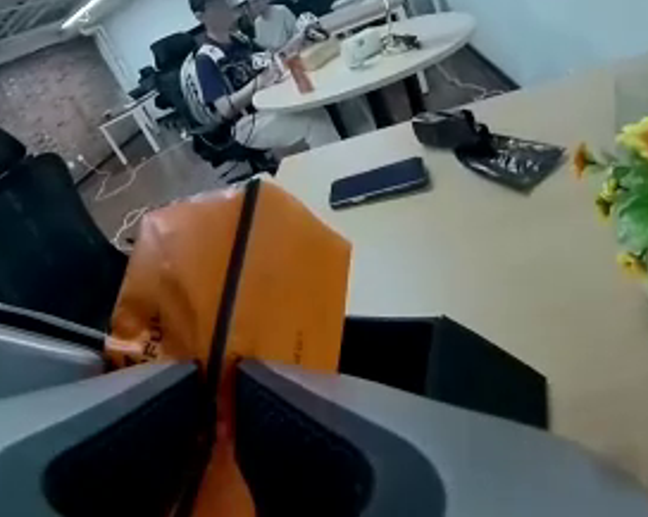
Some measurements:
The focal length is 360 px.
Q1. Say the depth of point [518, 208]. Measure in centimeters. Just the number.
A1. 46.1

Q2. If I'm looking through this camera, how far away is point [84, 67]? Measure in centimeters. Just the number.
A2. 397.1

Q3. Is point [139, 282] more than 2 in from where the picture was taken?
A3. yes

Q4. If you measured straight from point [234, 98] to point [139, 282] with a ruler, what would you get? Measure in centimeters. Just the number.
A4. 183.2

